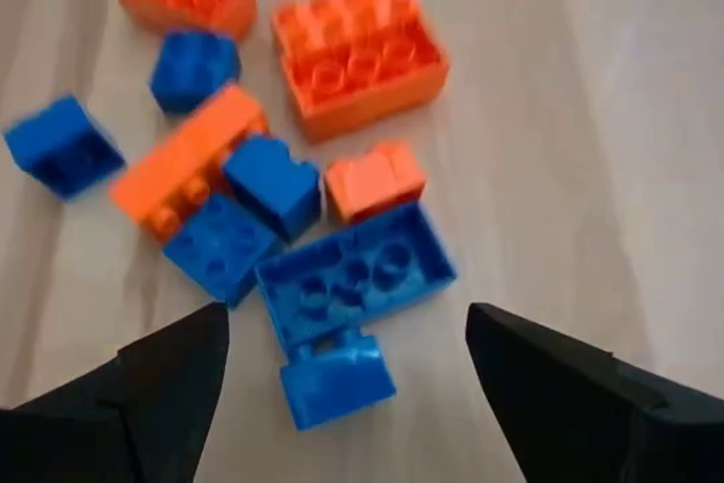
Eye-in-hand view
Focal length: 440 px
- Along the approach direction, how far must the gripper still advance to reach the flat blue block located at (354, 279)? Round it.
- roughly 4 cm
